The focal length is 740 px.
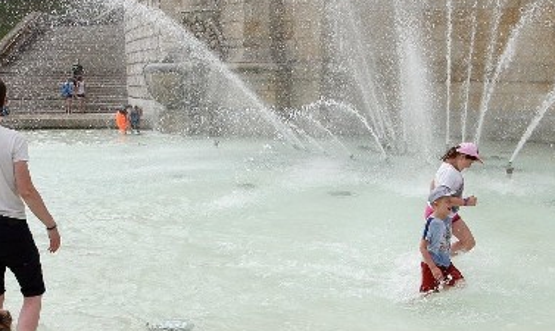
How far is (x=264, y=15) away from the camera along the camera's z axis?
15.3m

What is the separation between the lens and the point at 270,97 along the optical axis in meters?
15.2

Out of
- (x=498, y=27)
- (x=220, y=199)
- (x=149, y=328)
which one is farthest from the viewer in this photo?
(x=498, y=27)

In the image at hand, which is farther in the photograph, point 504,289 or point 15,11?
point 15,11

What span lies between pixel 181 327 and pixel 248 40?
36.9ft

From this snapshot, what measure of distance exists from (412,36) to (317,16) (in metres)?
3.01

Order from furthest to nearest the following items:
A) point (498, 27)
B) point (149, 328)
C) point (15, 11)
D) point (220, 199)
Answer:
point (15, 11) > point (498, 27) > point (220, 199) > point (149, 328)

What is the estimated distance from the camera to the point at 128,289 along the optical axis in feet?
17.9

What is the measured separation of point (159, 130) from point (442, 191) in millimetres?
13046

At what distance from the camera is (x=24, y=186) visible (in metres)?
3.99

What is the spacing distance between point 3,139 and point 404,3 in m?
13.8

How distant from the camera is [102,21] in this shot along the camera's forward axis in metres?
37.8

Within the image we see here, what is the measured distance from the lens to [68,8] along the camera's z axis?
4647 cm

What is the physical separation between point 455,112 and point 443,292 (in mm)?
11788

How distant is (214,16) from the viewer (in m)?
15.8

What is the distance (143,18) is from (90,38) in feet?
53.2

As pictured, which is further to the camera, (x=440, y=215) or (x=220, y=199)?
(x=220, y=199)

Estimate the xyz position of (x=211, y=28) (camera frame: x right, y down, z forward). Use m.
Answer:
(-1.35, -2.79, 15.77)

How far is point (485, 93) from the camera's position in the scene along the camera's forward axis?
51.7 ft

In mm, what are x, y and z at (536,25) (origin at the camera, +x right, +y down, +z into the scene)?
(5203, -2780, 15069)

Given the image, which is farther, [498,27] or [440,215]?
[498,27]

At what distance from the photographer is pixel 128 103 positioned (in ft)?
77.1

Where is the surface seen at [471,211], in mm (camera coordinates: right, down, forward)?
(2103, 496, 7949)
